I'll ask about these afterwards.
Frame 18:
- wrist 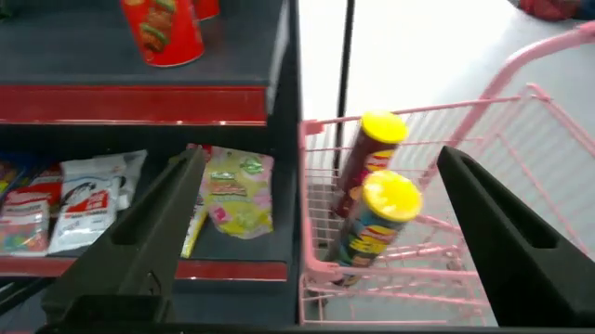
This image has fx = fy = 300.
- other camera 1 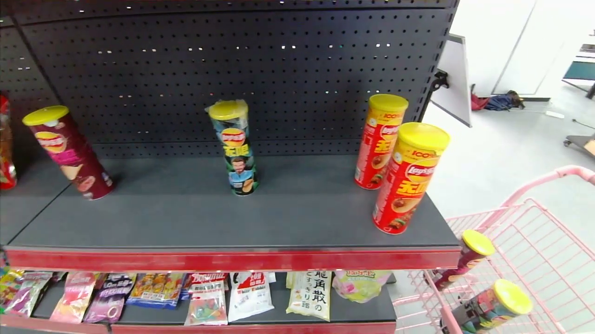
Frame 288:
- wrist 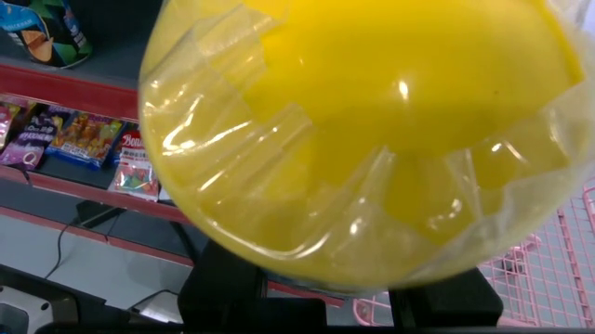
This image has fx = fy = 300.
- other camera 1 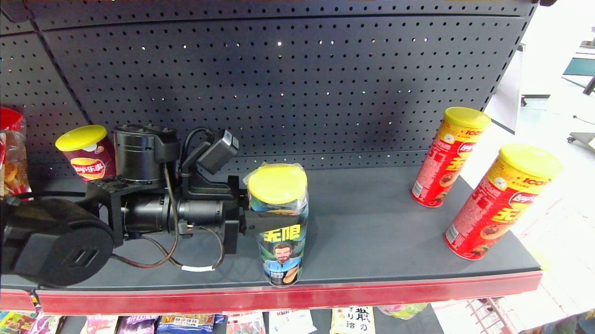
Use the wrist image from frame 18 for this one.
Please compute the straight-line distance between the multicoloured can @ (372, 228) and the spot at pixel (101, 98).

Approximately 0.327 meters.

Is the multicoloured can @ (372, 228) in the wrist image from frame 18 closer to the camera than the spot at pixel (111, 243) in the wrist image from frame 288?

Yes.

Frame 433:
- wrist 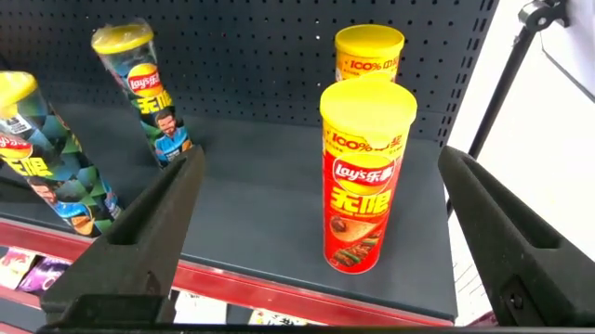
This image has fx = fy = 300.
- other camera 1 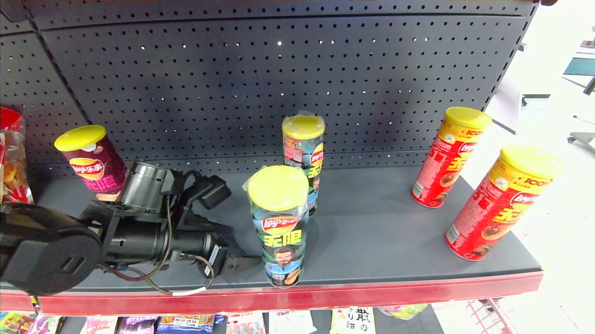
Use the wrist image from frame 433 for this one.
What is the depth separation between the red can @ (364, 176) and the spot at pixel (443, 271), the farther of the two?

Approximately 0.109 meters.

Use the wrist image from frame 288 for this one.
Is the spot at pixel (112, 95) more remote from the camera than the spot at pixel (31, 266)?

No.

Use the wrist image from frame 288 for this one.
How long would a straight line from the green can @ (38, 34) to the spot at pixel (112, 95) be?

Approximately 0.084 meters.

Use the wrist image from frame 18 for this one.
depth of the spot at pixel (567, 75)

Approximately 2.129 meters.

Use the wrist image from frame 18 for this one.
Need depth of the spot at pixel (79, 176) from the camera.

Approximately 0.725 meters.

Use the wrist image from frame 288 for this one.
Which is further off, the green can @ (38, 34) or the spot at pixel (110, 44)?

The spot at pixel (110, 44).

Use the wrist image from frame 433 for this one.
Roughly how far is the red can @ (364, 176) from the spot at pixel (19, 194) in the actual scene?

Approximately 0.554 meters.

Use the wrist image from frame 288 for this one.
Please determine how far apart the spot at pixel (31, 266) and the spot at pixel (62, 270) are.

Approximately 0.119 meters.

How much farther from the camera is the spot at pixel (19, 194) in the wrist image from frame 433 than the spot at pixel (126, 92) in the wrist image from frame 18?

0.174 meters.

